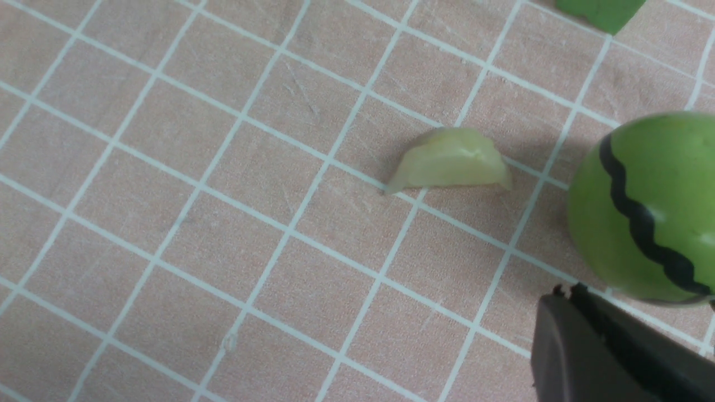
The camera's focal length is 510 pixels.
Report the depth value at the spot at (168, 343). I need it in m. about 0.228 m
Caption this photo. Dumpling-shaped item and striped green object on grid surface
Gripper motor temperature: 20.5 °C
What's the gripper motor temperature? 20.5 °C
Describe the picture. A pale, dumpling-shaped item sits on a tan surface with a white grid, near a rounded green object with a dark wavy stripe, a bit of another green object at the top, and a dark gripper at the lower right.
